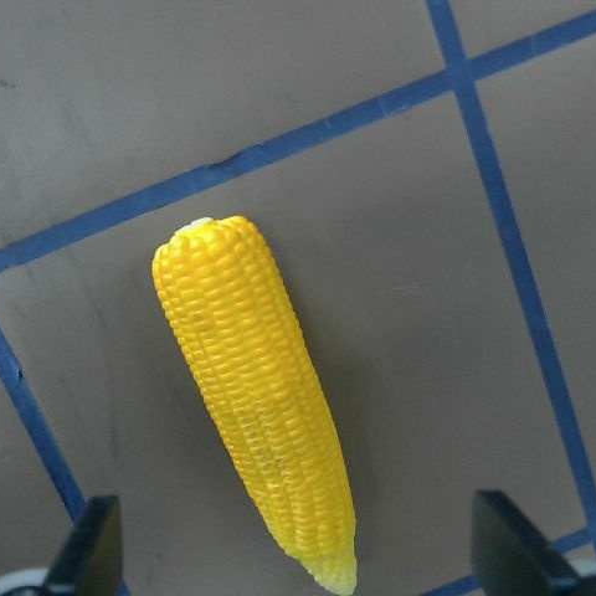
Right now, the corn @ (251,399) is 6.9cm from the gripper tips.
